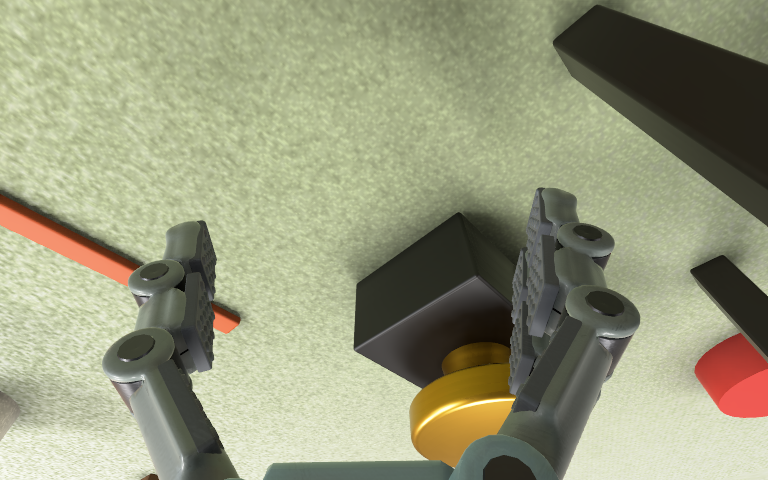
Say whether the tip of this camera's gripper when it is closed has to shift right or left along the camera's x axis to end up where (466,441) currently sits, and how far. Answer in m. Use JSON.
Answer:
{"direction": "right", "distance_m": 0.050}

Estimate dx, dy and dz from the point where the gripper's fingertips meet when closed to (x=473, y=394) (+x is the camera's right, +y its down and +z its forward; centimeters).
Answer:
(4.8, 7.2, 3.1)

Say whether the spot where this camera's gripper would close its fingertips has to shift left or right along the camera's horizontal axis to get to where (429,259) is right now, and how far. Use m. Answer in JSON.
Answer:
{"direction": "right", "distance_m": 0.032}

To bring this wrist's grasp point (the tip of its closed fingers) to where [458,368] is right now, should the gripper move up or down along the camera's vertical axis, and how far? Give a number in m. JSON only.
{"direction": "down", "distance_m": 0.074}

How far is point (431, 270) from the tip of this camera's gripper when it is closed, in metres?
0.08

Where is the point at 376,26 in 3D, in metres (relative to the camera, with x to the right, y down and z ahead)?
(-0.003, -0.092, 0.164)

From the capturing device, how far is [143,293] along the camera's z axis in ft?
0.35

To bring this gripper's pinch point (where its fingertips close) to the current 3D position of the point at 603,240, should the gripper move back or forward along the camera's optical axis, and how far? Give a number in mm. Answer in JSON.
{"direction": "back", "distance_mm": 41}

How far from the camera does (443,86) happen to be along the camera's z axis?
18.1cm

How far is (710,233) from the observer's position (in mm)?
243

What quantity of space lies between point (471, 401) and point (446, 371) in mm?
52

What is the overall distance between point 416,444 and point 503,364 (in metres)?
0.07

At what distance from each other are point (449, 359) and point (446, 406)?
4.7 cm

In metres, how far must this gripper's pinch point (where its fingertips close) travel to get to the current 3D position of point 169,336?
0.07

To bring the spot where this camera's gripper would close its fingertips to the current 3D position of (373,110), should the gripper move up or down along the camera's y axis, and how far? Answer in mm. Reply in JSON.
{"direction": "up", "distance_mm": 64}

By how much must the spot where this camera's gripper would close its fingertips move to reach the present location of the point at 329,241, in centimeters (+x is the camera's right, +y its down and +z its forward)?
(-2.9, 0.1, 9.5)

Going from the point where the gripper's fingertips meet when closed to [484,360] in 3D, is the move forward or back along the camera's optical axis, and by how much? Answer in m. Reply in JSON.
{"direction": "forward", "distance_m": 0.068}

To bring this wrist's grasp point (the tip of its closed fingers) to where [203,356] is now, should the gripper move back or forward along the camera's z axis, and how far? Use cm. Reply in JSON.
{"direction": "back", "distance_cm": 4.3}

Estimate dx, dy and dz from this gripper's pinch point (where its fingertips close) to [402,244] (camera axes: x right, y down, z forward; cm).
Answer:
(1.8, 0.3, 9.8)

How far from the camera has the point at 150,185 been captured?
21.2 centimetres
